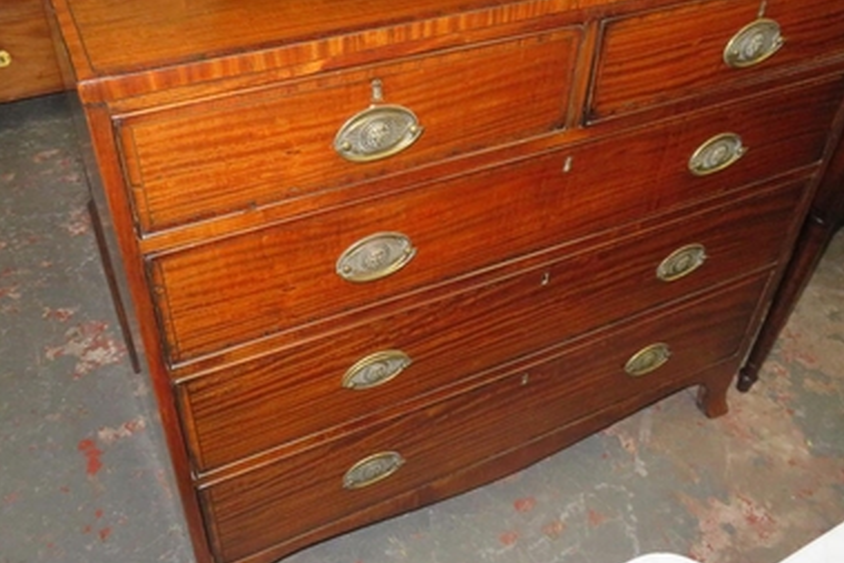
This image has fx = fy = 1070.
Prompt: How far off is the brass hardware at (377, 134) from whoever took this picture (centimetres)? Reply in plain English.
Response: The depth of the brass hardware at (377, 134) is 106.1cm.

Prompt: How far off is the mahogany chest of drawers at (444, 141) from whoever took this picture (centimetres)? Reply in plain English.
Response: The depth of the mahogany chest of drawers at (444, 141) is 110.4cm.

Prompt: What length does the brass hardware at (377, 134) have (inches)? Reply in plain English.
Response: The estimate for the length of the brass hardware at (377, 134) is 3.4in.

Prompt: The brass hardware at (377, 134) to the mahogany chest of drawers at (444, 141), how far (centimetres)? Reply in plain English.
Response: The segment joining the brass hardware at (377, 134) and the mahogany chest of drawers at (444, 141) has a length of 8.1cm.

